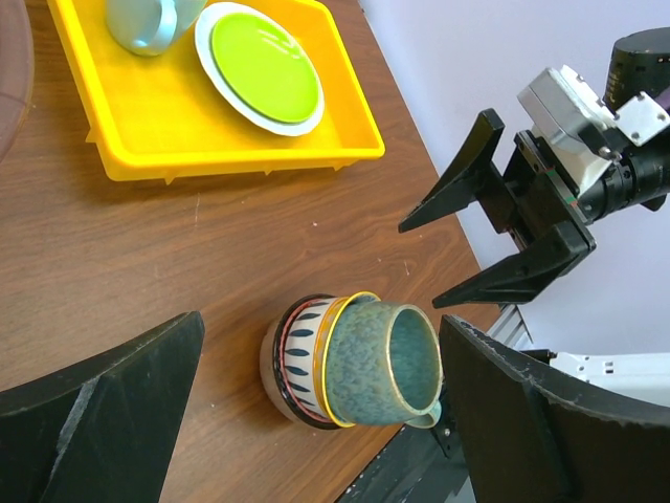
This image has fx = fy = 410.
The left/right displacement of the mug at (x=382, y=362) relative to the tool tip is 4.0 cm to the right.
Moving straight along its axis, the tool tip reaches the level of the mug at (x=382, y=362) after 6.5 cm.
